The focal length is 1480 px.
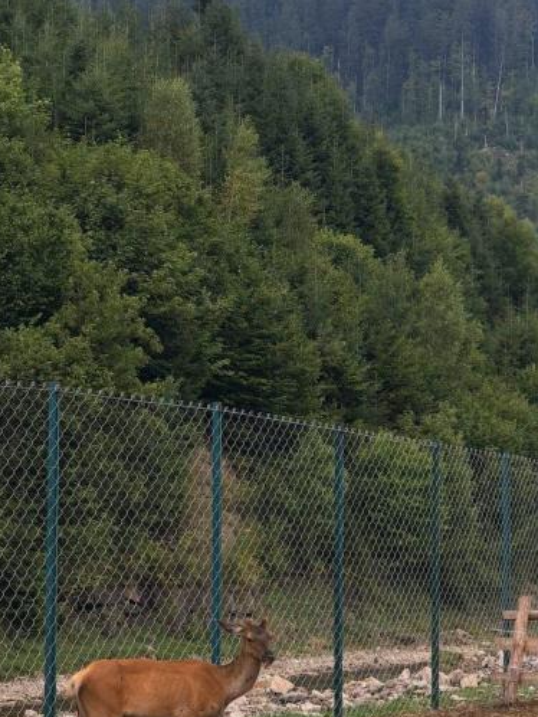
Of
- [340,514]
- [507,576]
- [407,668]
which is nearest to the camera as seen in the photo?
[340,514]

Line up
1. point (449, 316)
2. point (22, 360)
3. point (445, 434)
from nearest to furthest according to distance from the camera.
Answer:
point (22, 360) < point (445, 434) < point (449, 316)

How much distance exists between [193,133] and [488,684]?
4971 cm

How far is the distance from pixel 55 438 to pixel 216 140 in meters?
68.3

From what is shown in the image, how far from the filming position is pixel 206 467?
74.9 ft

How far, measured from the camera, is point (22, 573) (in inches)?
752

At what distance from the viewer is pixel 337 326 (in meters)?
55.7

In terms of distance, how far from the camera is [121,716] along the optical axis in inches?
340

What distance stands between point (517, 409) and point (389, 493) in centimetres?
4276

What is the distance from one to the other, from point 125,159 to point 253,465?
3020 centimetres

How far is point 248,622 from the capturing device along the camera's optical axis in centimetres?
959

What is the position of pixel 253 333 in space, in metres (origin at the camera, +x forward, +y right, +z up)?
(46.52, -0.47, 0.79)

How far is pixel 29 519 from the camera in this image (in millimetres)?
20906

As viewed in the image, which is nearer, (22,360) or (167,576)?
(167,576)

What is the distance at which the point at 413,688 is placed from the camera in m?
17.9

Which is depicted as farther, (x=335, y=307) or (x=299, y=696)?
(x=335, y=307)

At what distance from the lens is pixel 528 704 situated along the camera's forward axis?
15.7 metres

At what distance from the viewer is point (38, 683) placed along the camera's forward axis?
19.5 metres

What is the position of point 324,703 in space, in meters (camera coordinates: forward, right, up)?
(17.14, 0.65, -4.01)

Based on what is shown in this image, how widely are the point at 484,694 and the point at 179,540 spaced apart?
4.43 metres

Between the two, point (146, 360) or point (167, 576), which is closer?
point (167, 576)

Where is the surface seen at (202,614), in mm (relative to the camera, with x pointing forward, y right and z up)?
(22990, -1042, -3978)

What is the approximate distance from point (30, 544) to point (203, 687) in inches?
361
